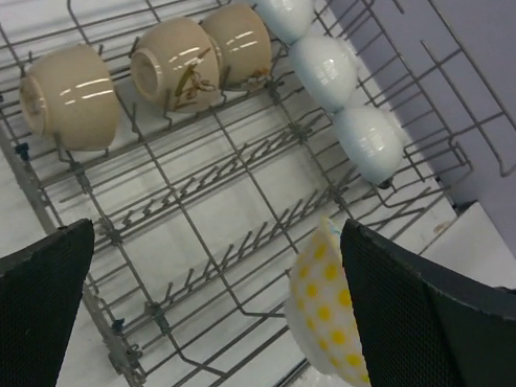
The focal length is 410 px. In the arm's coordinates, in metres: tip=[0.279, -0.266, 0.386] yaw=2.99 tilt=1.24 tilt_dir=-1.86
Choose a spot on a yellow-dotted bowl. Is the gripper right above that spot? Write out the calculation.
Yellow-dotted bowl: at (322, 323)
Going straight down, the gripper lands at: (105, 308)
Offset right in the picture ~ 0.089 m
Offset up in the picture ~ -0.023 m
Picture right, in the arm's axes = (cos(yaw), sin(yaw)) = (cos(2.99), sin(2.99)) = (-0.989, 0.151)
Picture up, in the arm's axes = (-sin(yaw), cos(yaw)) = (-0.151, -0.989)
Move = offset right * picture right + offset up * picture up = 0.089 * (-0.989, 0.151) + (-0.023) * (-0.151, -0.989) = (-0.085, 0.036) m
Target = tip + move = (0.279, -0.266) + (-0.085, 0.036) = (0.194, -0.230) m
Distance to move = sqrt((-0.085)**2 + 0.036**2) = 0.092 m
Lined up (within 0.02 m)? 0.092 >= 0.02, so no
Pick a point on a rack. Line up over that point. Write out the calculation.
Rack: at (203, 202)
Going straight down, the gripper lands at: (105, 308)
Offset right in the picture ~ 0.111 m
Offset up in the picture ~ 0.139 m
Picture right, in the arm's axes = (cos(yaw), sin(yaw)) = (cos(2.99), sin(2.99)) = (-0.989, 0.151)
Picture up, in the arm's axes = (-sin(yaw), cos(yaw)) = (-0.151, -0.989)
Move = offset right * picture right + offset up * picture up = 0.111 * (-0.989, 0.151) + 0.139 * (-0.151, -0.989) = (-0.131, -0.121) m
Target = tip + move = (0.279, -0.266) + (-0.131, -0.121) = (0.148, -0.387) m
Distance to move = sqrt((-0.131)**2 + (-0.121)**2) = 0.178 m
Already lined up (within 0.02 m)? 0.178 >= 0.02, so no
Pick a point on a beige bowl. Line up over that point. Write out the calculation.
Beige bowl: at (66, 90)
Going straight down, the gripper lands at: (105, 308)
Offset right in the picture ~ -0.071 m
Offset up in the picture ~ 0.192 m
Picture right, in the arm's axes = (cos(yaw), sin(yaw)) = (cos(2.99), sin(2.99)) = (-0.989, 0.151)
Picture up, in the arm's axes = (-sin(yaw), cos(yaw)) = (-0.151, -0.989)
Move = offset right * picture right + offset up * picture up = -0.071 * (-0.989, 0.151) + 0.192 * (-0.151, -0.989) = (0.041, -0.201) m
Target = tip + move = (0.279, -0.266) + (0.041, -0.201) = (0.320, -0.467) m
Distance to move = sqrt(0.041**2 + (-0.201)**2) = 0.205 m
Already lined up (within 0.02 m)? 0.205 >= 0.02, so no
